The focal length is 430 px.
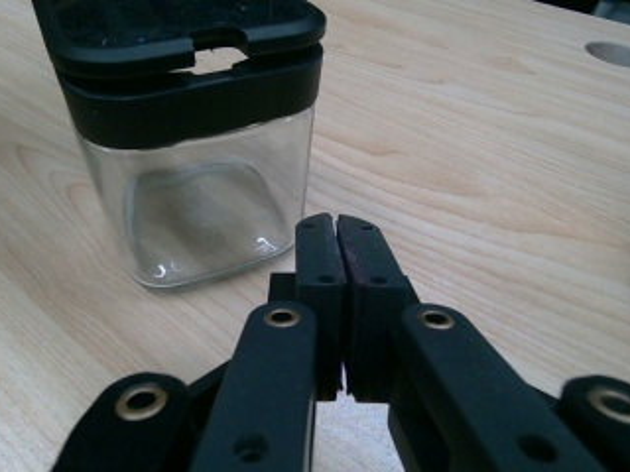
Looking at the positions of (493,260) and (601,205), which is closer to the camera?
(493,260)

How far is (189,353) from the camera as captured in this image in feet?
0.467

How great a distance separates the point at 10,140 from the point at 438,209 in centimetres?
21.9

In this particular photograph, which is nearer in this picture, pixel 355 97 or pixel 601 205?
pixel 601 205

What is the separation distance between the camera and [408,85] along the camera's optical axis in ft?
0.949

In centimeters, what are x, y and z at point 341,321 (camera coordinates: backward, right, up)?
(-8.0, 0.5, -1.6)

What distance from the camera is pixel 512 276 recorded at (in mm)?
179

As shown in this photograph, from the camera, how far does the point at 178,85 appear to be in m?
0.106

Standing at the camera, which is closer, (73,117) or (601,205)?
(73,117)

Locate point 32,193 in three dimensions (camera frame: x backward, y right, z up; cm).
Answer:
(-18.9, -12.9, 1.9)

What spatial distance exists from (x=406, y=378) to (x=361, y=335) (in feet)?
0.035

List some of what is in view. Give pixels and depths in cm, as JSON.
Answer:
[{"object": "jar", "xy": [197, 207], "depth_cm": 13.8}, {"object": "lid", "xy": [178, 38], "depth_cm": 10.2}]

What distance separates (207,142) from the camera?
0.399ft

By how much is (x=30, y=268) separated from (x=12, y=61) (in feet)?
0.630

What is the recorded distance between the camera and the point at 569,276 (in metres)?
0.182

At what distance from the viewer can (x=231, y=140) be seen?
0.407 ft

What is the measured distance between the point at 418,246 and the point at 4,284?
0.164 meters

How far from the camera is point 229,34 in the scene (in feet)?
0.357
